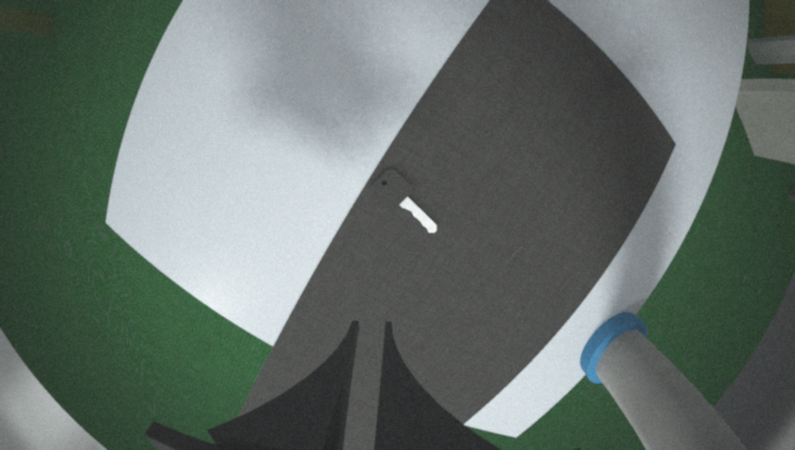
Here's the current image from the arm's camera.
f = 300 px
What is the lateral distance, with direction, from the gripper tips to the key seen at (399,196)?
Right: 1.2 cm
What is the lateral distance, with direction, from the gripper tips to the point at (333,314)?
Left: 4.4 cm
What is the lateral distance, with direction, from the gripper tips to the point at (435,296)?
Right: 4.2 cm
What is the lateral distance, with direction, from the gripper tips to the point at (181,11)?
Left: 17.8 cm
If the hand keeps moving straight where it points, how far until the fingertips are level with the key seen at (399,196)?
~10.4 cm
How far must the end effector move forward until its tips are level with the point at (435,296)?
~10.7 cm
